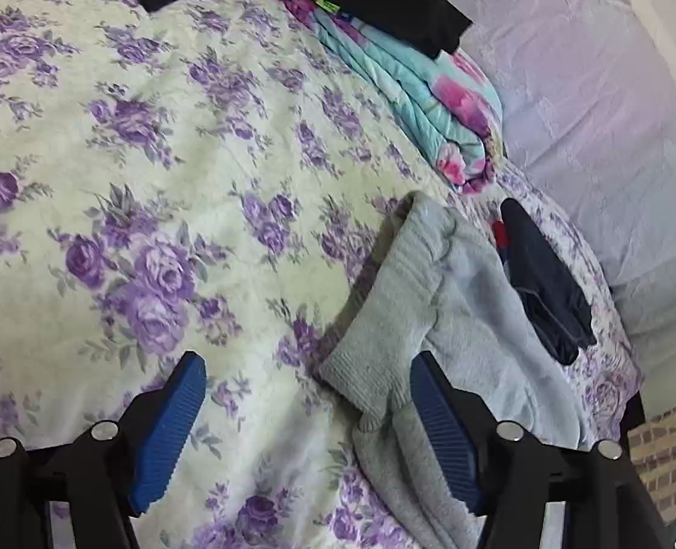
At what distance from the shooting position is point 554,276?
0.562 m

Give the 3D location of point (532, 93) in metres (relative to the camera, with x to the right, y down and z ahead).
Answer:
(0.466, -0.416, 0.705)

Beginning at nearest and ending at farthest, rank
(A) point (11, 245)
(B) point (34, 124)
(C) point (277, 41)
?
(A) point (11, 245) < (B) point (34, 124) < (C) point (277, 41)

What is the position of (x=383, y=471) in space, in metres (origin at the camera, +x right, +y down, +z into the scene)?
(0.024, 0.099, 0.168)

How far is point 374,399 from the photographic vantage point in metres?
0.176

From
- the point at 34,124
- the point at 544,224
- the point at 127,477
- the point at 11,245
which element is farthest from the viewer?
the point at 544,224

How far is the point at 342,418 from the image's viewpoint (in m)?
0.176

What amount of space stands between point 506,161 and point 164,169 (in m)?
0.851

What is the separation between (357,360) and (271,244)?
7.6cm

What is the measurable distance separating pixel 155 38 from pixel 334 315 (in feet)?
0.744

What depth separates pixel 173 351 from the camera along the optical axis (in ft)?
0.414

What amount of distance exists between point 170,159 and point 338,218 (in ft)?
0.420

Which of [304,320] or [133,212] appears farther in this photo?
[304,320]

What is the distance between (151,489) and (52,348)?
0.061m

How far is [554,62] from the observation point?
0.643 meters

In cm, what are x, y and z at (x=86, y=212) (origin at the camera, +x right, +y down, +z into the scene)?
(-9.6, -2.4, 11.7)

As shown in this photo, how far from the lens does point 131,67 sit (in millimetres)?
172

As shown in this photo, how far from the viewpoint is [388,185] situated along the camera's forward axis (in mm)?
347

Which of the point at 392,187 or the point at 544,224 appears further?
the point at 544,224

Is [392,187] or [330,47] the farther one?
[330,47]

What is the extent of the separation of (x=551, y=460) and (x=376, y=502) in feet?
0.407

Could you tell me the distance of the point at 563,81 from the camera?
662mm

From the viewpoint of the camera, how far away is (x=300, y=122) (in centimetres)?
28.1
